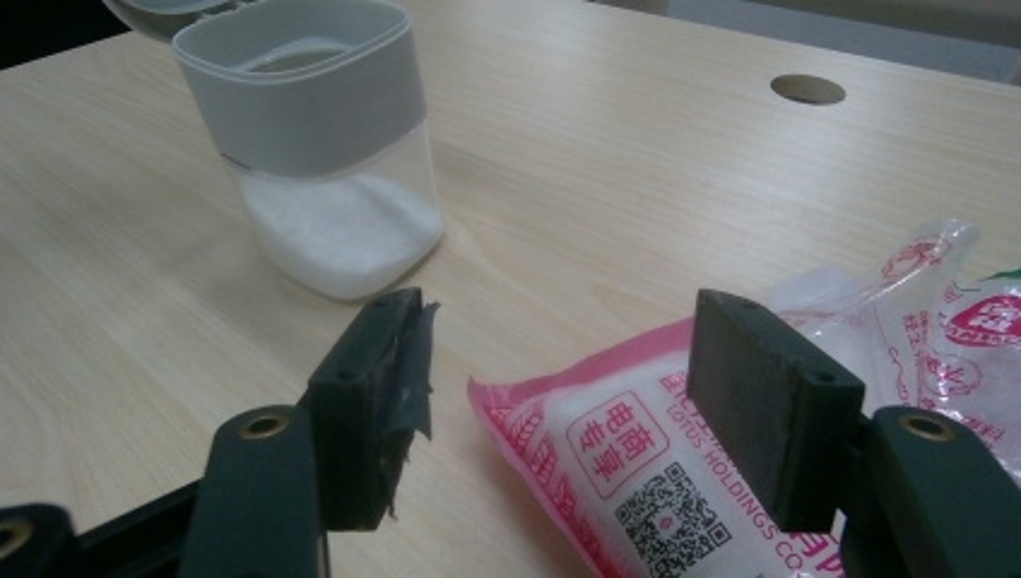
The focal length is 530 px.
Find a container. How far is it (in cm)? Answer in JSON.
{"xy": [270, 42], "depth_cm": 21.1}
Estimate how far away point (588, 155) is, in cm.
31.5
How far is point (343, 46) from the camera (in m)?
0.220
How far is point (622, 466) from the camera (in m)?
0.136
